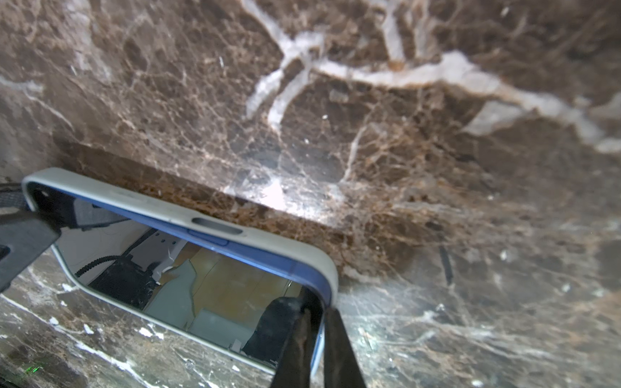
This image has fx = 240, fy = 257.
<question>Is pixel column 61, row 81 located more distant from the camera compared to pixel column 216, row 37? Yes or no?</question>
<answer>yes</answer>
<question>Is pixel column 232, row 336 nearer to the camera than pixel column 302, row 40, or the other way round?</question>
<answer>pixel column 302, row 40</answer>
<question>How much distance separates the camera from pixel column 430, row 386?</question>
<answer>11.3 cm</answer>
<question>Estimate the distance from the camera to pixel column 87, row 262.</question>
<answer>13.5 cm</answer>
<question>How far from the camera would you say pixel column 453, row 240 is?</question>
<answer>8.2 cm</answer>
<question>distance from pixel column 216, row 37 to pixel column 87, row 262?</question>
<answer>13.4 cm</answer>
